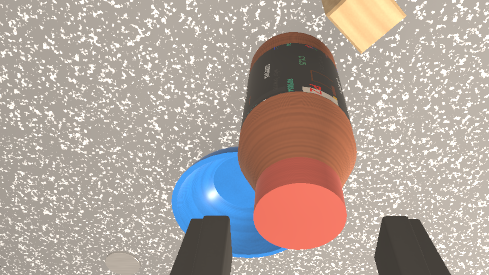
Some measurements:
In this image, the depth of the coin at (123, 263) is roughly 0.308 m.
From the fingertips, the distance to the bowl at (221, 198) comes to 0.152 m.
The left/right displacement of the coin at (123, 263) relative to the tool tip is 0.122 m to the left.
To line up with the cube at (362, 8), the gripper must shift right.
Looking down the gripper's axis, the fingertips are behind the cube at (362, 8) by 0.091 m.
Measured from the fingertips, the bottle at (296, 142) is 0.033 m away.
